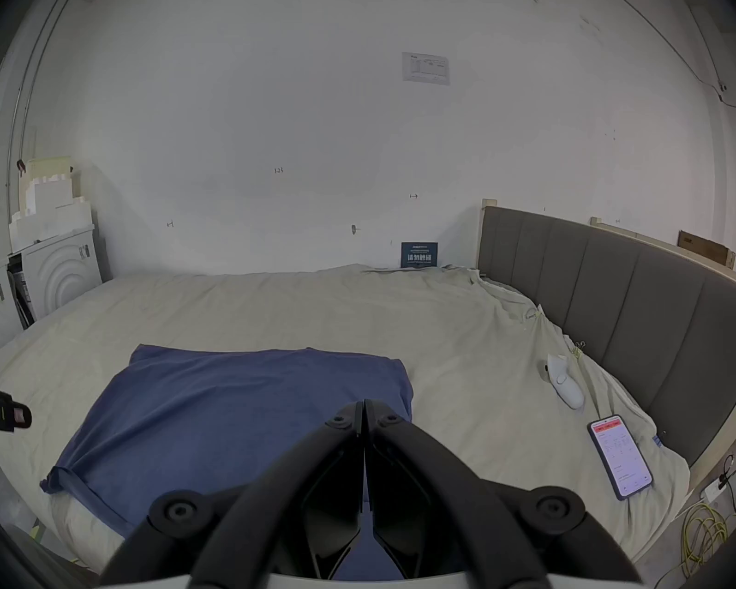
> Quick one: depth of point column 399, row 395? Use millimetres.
Approximately 426 mm.
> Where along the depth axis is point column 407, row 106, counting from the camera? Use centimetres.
96.6 cm, roughly.
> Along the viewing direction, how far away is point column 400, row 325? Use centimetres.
67.0 cm, roughly.
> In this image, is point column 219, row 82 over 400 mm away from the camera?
yes
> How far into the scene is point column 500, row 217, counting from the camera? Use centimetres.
92.1 cm from the camera.
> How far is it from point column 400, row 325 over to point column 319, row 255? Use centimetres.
It's about 67.1 cm.
